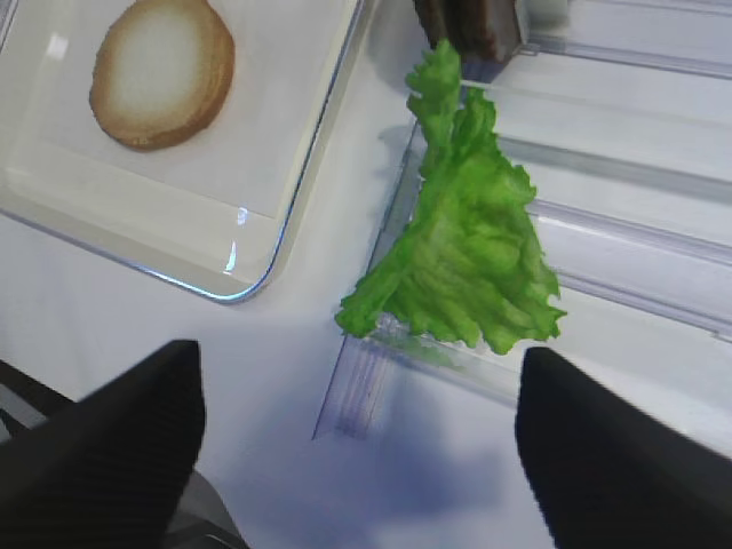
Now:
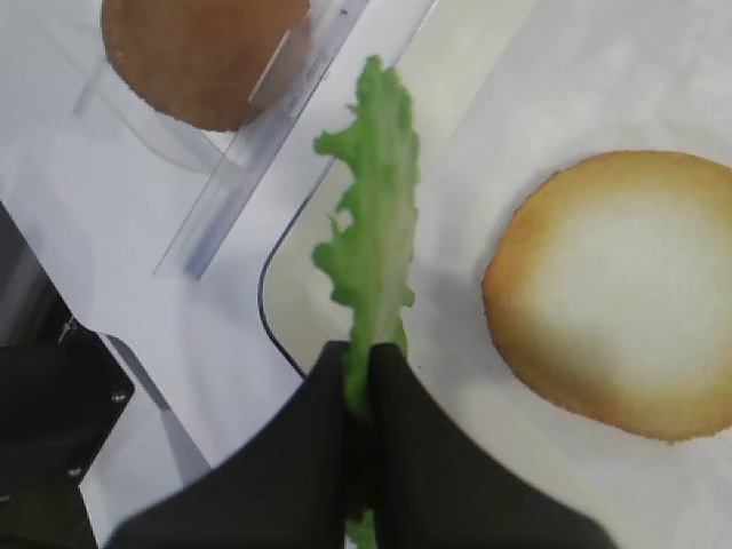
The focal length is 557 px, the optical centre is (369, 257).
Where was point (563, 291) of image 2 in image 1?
[124, 80]
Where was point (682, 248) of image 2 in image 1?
[166, 31]
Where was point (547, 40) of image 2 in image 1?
out of view
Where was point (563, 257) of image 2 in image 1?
[120, 63]
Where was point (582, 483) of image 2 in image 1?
[173, 190]
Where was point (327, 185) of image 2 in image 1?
out of view
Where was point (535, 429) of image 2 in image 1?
[146, 177]
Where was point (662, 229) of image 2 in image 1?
[157, 26]
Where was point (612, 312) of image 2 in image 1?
[147, 78]
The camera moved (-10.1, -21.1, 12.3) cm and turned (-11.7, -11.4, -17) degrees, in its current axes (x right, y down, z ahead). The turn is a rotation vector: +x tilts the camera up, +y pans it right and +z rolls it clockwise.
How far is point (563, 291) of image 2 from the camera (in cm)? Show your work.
In image 1: (124, 80)
Lens distortion: small
With the camera's turn undone = (124, 80) rotated by (11.7, 11.4, 17) degrees = (309, -93)
Disparity in y = -93 - 291 = -384 px
Pixels from centre = -93 - 257 = -350 px
Depth = (focal length · move down - pixels from centre · move ahead) / disparity = (557 · (-21.1) - (-350) · 12.3) / (-384) = (-11752.7 - (-4305)) / (-384) = -7447.7 / (-384) = 19.4 cm
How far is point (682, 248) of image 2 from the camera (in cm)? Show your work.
In image 1: (166, 31)
Lens distortion: small
With the camera's turn undone = (166, 31) rotated by (11.7, 11.4, 17) degrees = (363, -140)
Disparity in y = -140 - 248 = -388 px
Pixels from centre = -140 - 257 = -397 px
Depth = (focal length · move down - pixels from centre · move ahead) / disparity = (557 · (-21.1) - (-397) · 12.3) / (-388) = (-11752.7 - (-4883.1)) / (-388) = -6869.6 / (-388) = 17.7 cm
